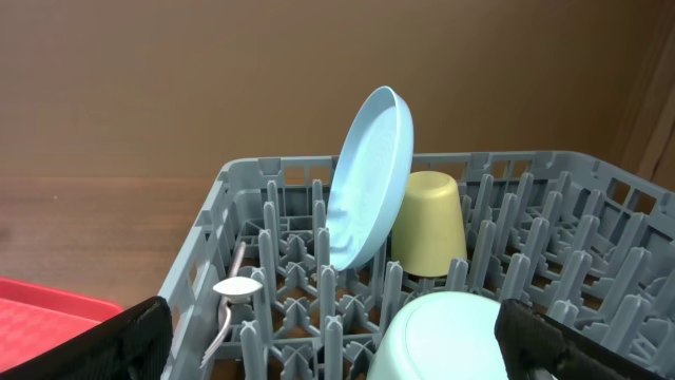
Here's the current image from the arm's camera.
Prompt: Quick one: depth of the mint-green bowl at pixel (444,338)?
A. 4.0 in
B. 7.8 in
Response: B

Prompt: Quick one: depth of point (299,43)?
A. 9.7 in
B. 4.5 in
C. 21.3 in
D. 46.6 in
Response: C

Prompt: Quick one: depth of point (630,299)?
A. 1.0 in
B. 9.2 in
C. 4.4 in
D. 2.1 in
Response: B

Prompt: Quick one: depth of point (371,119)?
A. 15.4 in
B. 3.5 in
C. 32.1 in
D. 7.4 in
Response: A

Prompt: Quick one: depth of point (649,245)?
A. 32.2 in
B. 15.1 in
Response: B

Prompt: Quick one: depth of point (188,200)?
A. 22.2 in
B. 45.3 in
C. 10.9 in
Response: A

